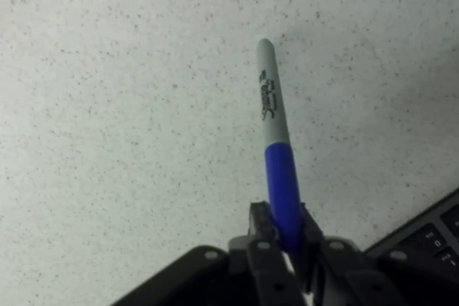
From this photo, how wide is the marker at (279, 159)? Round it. 1 centimetre
